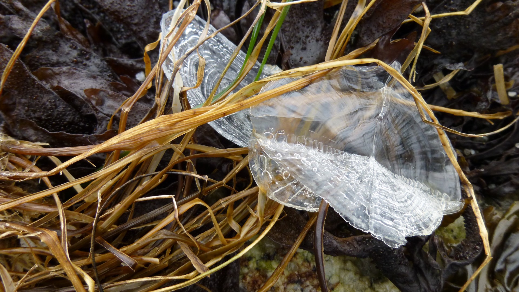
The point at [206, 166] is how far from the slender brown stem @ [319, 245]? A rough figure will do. 4cm
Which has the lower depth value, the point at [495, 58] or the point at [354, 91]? the point at [354, 91]
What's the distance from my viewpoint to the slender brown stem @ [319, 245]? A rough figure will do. 7cm
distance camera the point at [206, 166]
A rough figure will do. 9cm
